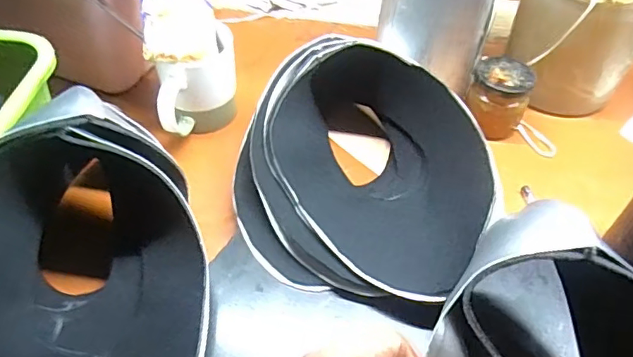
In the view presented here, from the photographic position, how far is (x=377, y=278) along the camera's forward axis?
0.388 metres

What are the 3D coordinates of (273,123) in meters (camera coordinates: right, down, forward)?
(-0.039, -0.050, 0.472)

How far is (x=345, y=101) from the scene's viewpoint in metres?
0.567

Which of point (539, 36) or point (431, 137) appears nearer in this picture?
point (431, 137)

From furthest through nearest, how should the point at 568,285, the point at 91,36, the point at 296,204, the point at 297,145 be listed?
1. the point at 91,36
2. the point at 297,145
3. the point at 296,204
4. the point at 568,285

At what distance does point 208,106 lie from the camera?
51.6cm

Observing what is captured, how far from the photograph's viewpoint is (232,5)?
70.4 centimetres

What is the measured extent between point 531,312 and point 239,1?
0.528 meters

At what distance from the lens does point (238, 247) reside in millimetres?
427

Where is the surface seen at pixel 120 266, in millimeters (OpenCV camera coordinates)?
(-153, 69, 408)

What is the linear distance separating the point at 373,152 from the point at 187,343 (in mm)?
265

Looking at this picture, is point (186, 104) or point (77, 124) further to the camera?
point (186, 104)

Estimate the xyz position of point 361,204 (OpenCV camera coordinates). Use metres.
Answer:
(0.038, 0.021, 0.434)

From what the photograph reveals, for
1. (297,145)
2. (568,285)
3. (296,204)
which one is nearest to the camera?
(568,285)

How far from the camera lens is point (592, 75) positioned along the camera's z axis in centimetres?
54.4

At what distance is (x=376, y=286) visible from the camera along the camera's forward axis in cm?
38.6

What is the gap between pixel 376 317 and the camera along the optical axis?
393 mm

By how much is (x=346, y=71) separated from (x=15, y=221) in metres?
0.341

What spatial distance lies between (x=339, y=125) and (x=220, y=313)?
0.265 meters

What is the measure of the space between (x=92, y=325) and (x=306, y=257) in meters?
0.167

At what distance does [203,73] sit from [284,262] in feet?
0.671

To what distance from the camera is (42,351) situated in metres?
0.363

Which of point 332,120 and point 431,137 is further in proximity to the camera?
point 332,120
